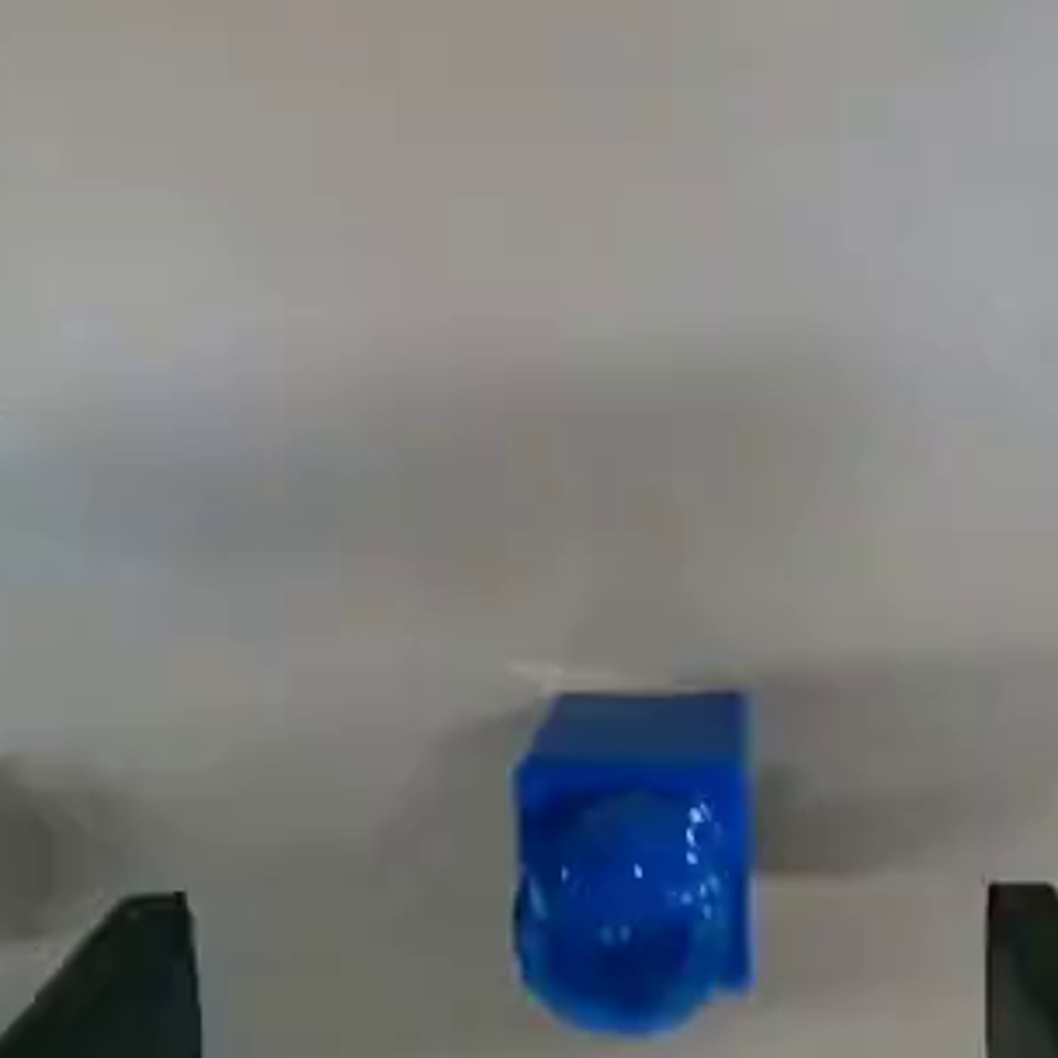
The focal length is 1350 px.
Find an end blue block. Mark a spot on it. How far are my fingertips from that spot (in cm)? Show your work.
Where the fingertips would meet: pixel (603, 896), depth ≈ 15.6 cm
End blue block: pixel (633, 848), depth ≈ 17.7 cm
Ahead = object depth − fingertip depth = 17.7 − 15.6 = 2.1 cm
Right of the fingertips ≈ 0.3 cm
Down from the fingertips ≈ 0.1 cm
Straight-line distance = √(ahead² + right² + down²) = √(2.1² + 0.3² + 0.1²) = 2.1 cm
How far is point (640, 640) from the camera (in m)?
0.220
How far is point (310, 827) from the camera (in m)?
0.225
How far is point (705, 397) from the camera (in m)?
0.217
